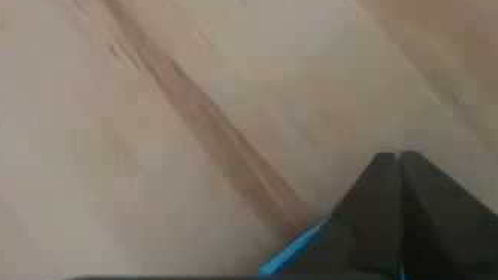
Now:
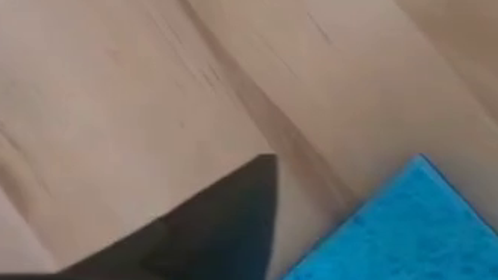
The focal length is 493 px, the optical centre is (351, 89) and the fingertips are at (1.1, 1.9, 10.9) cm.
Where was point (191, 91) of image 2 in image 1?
[96, 66]
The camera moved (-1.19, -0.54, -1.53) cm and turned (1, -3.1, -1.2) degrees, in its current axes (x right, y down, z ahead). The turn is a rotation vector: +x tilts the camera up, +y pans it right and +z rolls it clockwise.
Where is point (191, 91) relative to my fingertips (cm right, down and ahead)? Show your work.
Same point in image 1: (96, 66)
Lens distortion: small
Without the rotation = (96, 66) rotated by (-1, 3.1, 1.2) degrees = (130, 70)
Disparity in x = 130 - 191 = -61 px
Pixels from centre = 130 - 351 = -221 px
Depth = (focal length * move right - pixels from centre * move ahead) / disparity = (493 * (-1.19) - (-221) * (-1.53)) / (-61) = (-586.67 - 338.13) / (-61) = -924.8 / (-61) = 15.2 cm
Right of the camera = (x - centre x) * depth / focal length = (191 - 351) * 15.2 / 493 = -4.9 cm
Down from the camera = (y - centre y) * depth / focal length = (91 - 89) * 15.2 / 493 = 0.1 cm
From the fingertips = (right, down, depth) - fingertips = (-4.9, 0.1, 15.2) - (1.1, 1.9, 10.9) = (-6.0, -1.8, 4.3) cm
Would the fingertips close on that exact spot? no
